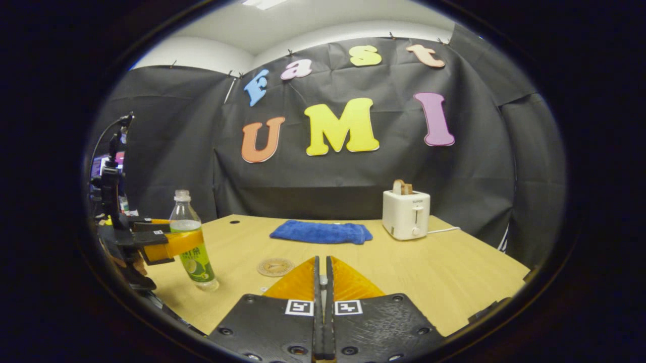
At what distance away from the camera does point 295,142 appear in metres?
0.855

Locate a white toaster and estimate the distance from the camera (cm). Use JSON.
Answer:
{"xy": [406, 214], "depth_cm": 47.2}

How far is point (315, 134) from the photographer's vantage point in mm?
810

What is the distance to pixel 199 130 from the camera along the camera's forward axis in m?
0.824

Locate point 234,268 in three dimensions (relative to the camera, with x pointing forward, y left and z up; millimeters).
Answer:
(352, 223, -213)

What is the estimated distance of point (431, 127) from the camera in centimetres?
56.4

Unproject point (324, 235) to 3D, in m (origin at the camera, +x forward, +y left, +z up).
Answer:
(0.584, -0.015, -0.158)

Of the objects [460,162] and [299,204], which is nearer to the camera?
[460,162]

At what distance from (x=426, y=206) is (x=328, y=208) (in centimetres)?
49.5

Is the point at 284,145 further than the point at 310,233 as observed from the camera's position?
Yes

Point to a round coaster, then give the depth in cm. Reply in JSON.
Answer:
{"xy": [275, 266], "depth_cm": 37.7}

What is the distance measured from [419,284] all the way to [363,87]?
94.3 centimetres

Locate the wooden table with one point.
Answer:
(454, 272)

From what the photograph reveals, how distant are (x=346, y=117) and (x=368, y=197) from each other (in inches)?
18.22

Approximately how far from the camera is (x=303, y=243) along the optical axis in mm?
545

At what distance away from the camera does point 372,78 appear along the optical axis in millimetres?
638

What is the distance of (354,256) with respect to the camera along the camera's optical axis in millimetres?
424

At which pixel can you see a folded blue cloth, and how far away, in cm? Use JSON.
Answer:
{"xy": [320, 231], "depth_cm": 61.8}

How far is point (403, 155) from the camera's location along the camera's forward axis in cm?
65.6

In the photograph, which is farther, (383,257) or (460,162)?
(460,162)

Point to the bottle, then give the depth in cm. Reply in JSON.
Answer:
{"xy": [198, 264], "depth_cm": 20.4}

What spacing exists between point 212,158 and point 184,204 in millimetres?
1039
